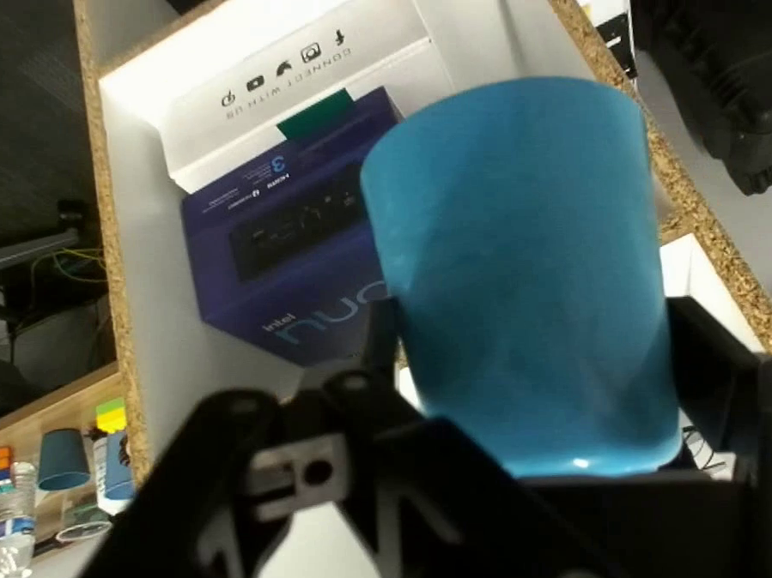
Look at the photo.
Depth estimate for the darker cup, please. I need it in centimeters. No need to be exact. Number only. 101
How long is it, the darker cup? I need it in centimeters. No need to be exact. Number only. 10
